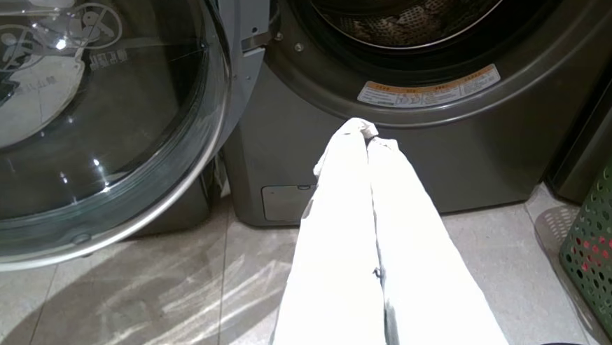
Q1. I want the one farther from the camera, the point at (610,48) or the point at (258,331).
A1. the point at (258,331)

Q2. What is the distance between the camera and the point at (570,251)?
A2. about 87.8 cm

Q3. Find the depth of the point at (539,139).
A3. about 87.2 cm

